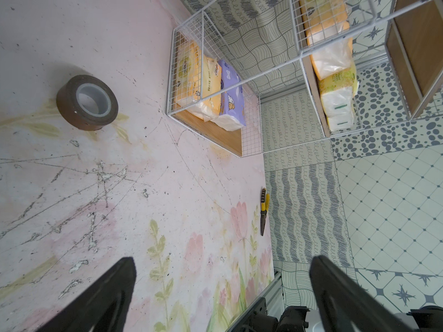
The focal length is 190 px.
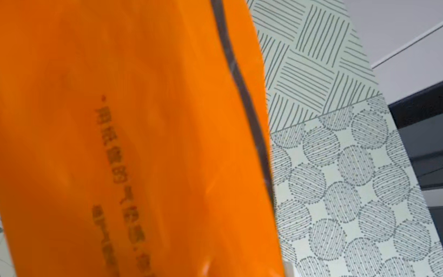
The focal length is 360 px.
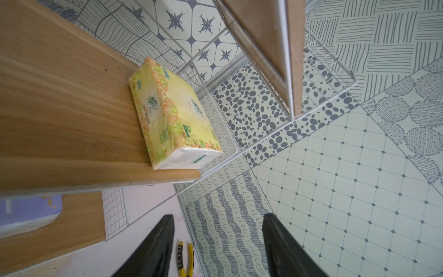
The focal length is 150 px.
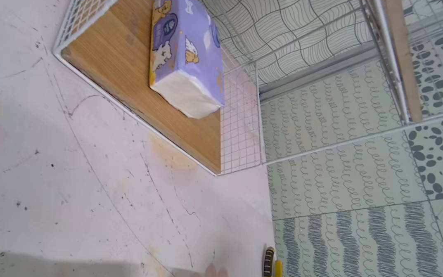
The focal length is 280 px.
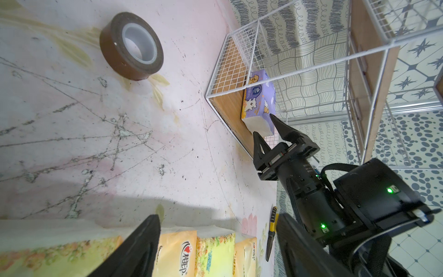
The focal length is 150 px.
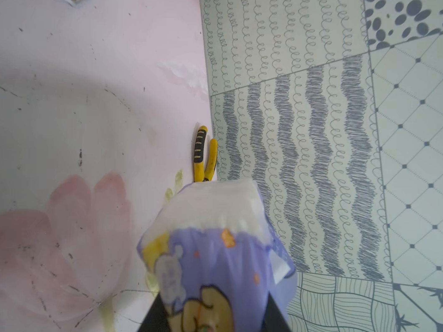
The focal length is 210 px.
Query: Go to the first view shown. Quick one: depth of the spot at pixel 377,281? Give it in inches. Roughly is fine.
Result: 24
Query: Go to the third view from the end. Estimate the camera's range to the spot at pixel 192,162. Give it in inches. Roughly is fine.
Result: 16
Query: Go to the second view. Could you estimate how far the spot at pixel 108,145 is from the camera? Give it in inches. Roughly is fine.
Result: 3
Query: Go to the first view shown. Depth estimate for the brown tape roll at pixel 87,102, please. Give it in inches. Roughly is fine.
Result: 9
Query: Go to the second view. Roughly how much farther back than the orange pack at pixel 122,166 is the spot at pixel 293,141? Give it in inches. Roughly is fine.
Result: 22
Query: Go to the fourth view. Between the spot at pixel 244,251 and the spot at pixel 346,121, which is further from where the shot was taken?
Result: spot at pixel 346,121
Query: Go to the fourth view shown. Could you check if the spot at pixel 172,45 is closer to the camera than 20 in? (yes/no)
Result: Yes
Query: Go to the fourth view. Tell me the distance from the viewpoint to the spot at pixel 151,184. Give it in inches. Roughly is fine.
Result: 13
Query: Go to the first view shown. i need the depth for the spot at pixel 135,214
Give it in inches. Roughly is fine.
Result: 11
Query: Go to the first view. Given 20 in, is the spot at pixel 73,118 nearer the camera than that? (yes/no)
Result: Yes
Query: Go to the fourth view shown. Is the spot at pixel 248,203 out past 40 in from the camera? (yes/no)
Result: No
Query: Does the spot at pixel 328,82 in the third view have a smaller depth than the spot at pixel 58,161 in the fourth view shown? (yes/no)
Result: No
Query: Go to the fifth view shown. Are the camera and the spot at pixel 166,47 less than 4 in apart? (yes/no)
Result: No
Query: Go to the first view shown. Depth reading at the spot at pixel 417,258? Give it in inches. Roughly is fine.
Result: 22
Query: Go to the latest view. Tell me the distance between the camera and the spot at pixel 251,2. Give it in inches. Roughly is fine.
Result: 16
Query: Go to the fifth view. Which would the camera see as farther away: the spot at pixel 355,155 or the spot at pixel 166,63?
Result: spot at pixel 355,155
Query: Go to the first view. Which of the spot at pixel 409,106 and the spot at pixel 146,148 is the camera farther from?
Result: spot at pixel 409,106
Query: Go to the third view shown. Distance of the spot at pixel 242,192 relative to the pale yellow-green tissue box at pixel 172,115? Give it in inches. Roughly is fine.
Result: 17
